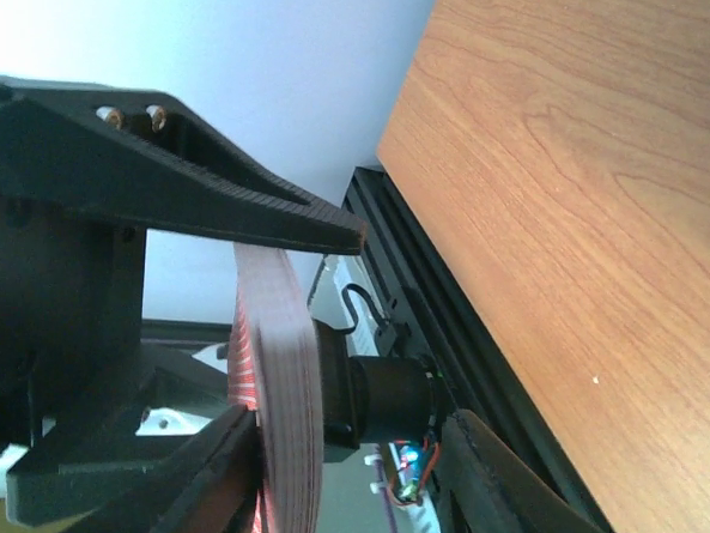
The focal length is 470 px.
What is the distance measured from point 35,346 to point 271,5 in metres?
0.42

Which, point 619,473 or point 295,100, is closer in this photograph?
point 619,473

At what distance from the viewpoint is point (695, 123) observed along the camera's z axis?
20.2 cm

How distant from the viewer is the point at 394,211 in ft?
1.55

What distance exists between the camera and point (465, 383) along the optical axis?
32.2 centimetres

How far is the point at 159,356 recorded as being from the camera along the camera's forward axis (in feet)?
0.54

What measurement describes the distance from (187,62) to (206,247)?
0.22 metres

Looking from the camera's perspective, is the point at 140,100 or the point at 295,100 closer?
the point at 140,100

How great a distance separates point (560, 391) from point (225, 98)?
0.41 metres

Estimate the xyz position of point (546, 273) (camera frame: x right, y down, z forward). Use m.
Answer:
(0.110, 0.004, 0.268)

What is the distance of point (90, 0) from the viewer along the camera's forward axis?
1.320ft

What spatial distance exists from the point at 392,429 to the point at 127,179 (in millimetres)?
278

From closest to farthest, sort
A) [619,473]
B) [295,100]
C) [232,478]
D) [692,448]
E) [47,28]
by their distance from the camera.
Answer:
[232,478], [692,448], [619,473], [47,28], [295,100]

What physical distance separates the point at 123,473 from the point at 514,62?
32.1cm

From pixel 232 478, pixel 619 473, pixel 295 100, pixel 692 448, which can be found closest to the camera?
pixel 232 478

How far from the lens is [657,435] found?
20.0cm

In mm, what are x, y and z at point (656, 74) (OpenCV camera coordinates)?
(143, -91, 221)

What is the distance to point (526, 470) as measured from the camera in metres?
0.07

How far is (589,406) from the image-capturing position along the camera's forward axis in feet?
0.76

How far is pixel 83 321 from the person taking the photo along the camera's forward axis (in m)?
0.14

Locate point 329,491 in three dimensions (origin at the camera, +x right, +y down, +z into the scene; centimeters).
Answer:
(-2.8, 25.0, 51.8)

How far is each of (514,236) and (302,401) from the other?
24.7 cm
